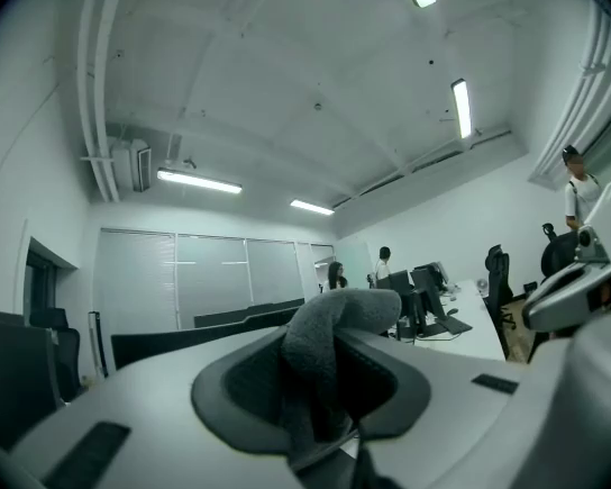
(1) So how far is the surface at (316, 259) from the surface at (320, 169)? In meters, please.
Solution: 2.11 m
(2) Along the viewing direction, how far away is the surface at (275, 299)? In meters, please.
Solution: 3.09 m
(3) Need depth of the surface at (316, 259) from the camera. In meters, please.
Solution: 4.19 m
